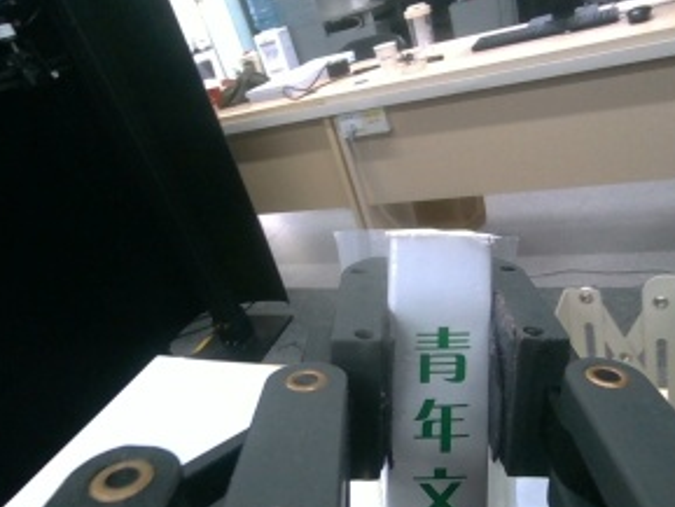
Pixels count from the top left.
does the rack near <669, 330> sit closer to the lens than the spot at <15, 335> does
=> yes
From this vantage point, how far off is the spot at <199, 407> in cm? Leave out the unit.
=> 62
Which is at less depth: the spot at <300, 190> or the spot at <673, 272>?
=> spot at <673, 272>
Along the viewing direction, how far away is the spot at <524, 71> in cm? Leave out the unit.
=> 136
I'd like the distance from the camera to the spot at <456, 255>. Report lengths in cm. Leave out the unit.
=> 9
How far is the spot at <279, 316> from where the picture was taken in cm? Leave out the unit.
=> 198
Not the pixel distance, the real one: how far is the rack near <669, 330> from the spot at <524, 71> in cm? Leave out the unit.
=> 121
